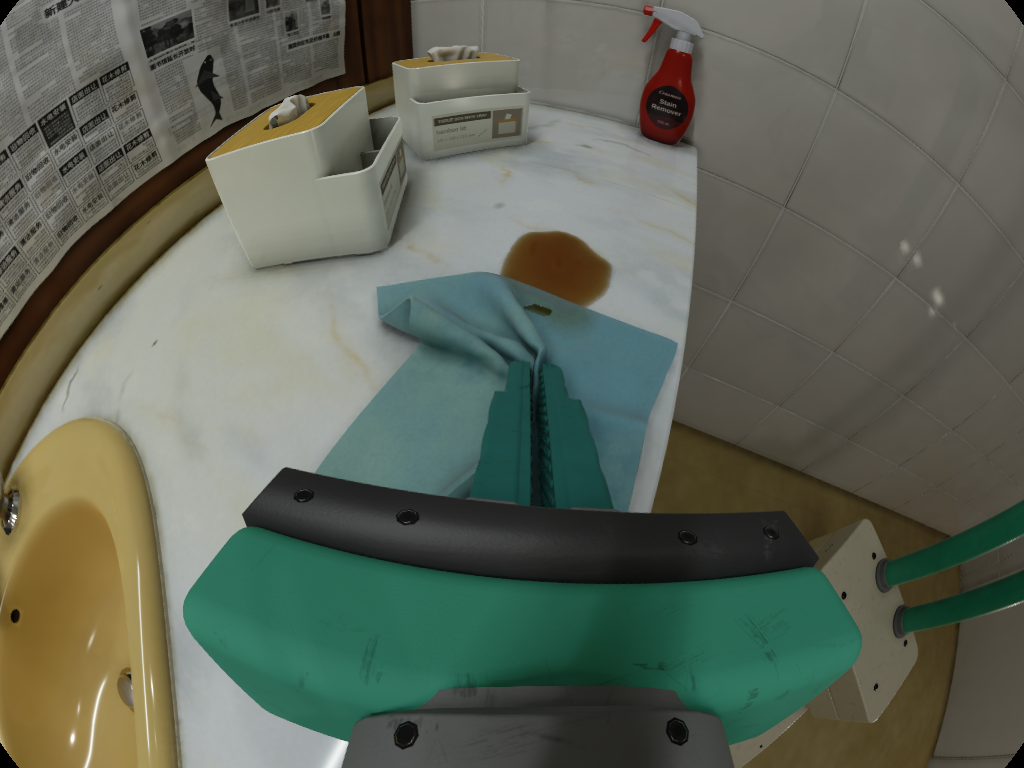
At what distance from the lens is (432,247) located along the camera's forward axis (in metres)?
0.29

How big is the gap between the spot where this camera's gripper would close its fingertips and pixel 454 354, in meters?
0.05

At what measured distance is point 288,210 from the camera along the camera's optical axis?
233mm

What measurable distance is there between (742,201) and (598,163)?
1.138 ft

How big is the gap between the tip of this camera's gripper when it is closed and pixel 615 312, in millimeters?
94

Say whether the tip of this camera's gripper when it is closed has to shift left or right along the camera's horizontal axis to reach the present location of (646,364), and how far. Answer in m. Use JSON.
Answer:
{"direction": "right", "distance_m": 0.074}

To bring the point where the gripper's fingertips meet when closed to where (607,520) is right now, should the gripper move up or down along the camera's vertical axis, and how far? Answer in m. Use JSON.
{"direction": "down", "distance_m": 0.030}

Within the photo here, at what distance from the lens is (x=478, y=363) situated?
0.724 feet

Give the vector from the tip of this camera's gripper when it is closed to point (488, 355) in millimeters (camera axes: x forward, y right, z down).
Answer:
(3, -25, -15)

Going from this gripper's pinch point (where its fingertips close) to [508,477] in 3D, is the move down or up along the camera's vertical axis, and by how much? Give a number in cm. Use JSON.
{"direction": "down", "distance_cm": 2.7}

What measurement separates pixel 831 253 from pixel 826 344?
246mm

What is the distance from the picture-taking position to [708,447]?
108.1 cm

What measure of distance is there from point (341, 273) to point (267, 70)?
1.249ft

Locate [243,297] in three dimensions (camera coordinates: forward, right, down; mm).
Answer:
(255, -226, -73)

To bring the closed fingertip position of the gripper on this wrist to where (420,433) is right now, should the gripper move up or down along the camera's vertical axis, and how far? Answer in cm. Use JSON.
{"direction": "down", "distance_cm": 2.7}

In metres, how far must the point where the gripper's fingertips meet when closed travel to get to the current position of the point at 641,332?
0.09

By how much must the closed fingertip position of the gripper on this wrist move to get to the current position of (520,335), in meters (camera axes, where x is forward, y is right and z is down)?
(0.012, -0.007, -0.028)

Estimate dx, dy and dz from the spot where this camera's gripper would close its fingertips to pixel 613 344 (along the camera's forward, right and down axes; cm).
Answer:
(3.1, 5.4, -2.5)

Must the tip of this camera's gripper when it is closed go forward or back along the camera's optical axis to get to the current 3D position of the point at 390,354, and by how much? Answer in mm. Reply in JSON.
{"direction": "forward", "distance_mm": 20}

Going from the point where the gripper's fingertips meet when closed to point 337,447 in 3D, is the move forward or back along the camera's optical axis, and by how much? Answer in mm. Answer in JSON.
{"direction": "back", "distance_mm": 20}
